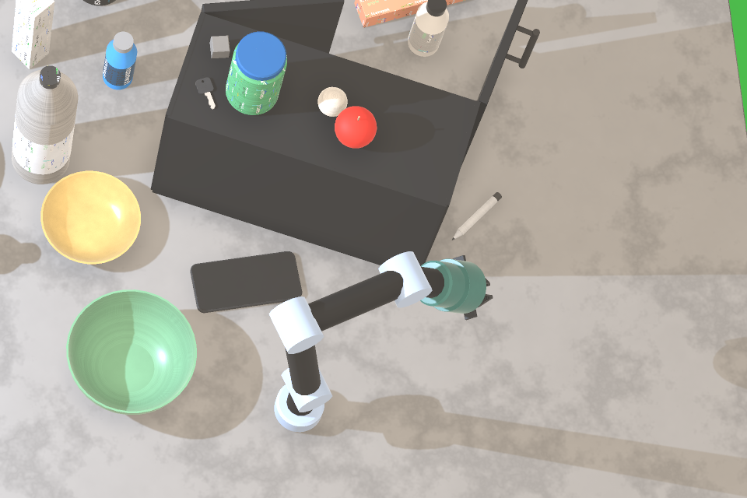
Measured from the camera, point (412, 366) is seventeen feet away.
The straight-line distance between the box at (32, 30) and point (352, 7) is two feet.
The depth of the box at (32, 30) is seventeen feet.
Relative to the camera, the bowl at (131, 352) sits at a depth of seventeen feet.
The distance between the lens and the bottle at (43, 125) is sixteen feet.
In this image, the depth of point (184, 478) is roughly seventeen feet.
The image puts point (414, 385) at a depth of seventeen feet.
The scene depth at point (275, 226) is seventeen feet.
